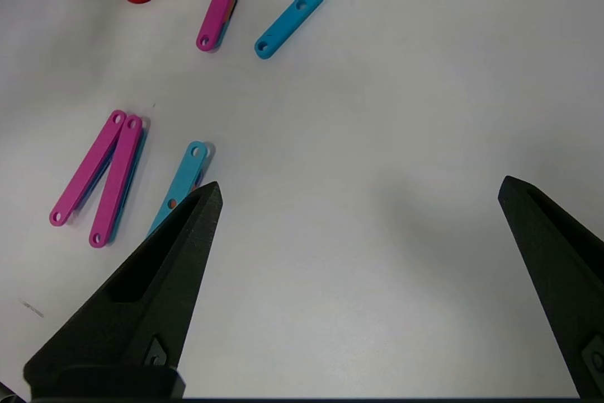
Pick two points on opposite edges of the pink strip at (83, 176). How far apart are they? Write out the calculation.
Real size ≈ 12.8 cm
Edges: (54, 225), (123, 112)
Size in pixels = √((123 - 54)² + (225 - 112)²) = 132 px
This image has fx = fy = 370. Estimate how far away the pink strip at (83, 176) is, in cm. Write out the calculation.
Depth = focal length · real size / size in pixels = 370 · 12.8 / 132 = 35.9 cm
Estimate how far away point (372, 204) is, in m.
0.28
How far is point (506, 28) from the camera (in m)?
0.28
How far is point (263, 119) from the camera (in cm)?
32.1
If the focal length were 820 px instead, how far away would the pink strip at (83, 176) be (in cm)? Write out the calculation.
Depth = focal length · real size / size in pixels = 820 · 12.8 / 132 = 79.5 cm
